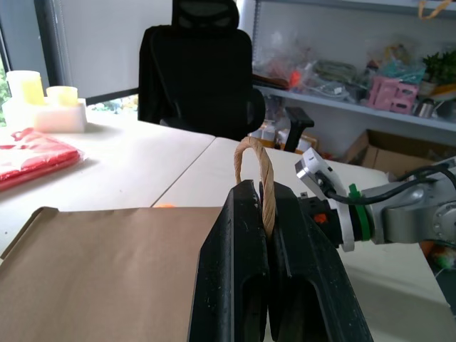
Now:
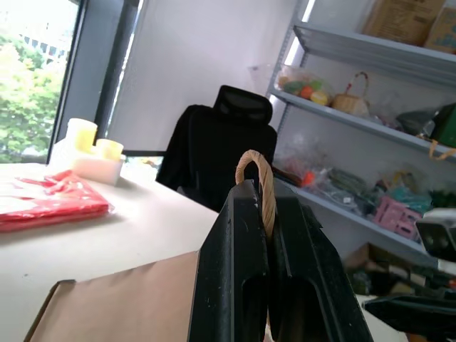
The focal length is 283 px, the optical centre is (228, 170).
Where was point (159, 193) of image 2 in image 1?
[135, 130]
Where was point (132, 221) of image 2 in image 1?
[108, 162]
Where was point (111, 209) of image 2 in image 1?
[82, 155]
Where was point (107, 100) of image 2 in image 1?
[52, 43]
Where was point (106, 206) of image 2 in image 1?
[75, 153]
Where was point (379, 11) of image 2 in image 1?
out of view
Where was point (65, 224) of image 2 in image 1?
[36, 180]
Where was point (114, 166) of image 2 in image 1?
[75, 112]
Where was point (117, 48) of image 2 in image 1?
out of view
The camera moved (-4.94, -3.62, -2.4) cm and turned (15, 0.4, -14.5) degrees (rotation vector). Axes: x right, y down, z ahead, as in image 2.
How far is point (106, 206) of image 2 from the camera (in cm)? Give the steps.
Same point in image 1: (75, 153)
Lens distortion: small
With the camera's turn undone = (75, 153) rotated by (-15, -0.4, 14.5) degrees = (72, 188)
Disparity in x = 72 - 106 = -34 px
Pixels from centre = 72 - 228 = -156 px
Depth = (focal length * move right - pixels from centre * move ahead) / disparity = (283 * (-4.94) - (-156) * (-2.4)) / (-34) = (-1398.02 - 374.4) / (-34) = -1772.42 / (-34) = 52.1 cm
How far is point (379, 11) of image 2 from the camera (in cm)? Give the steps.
Same point in image 1: out of view, so can't triangulate
Depth by eye: about 144.6 cm
